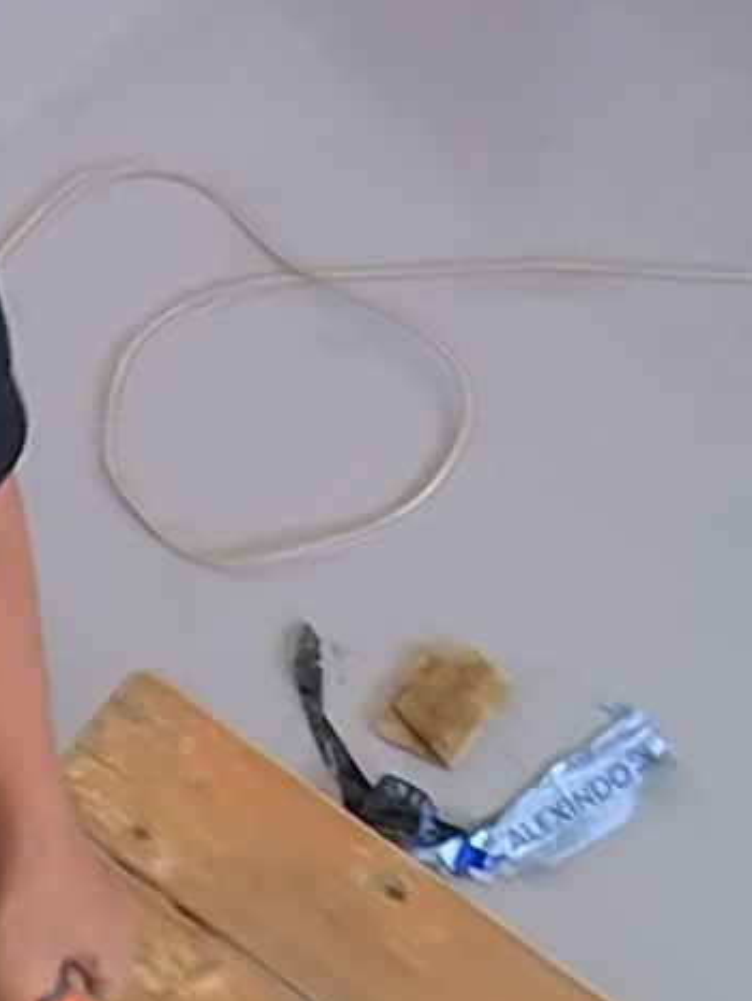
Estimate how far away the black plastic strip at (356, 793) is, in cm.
116.9
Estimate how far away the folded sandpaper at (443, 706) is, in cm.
120.0
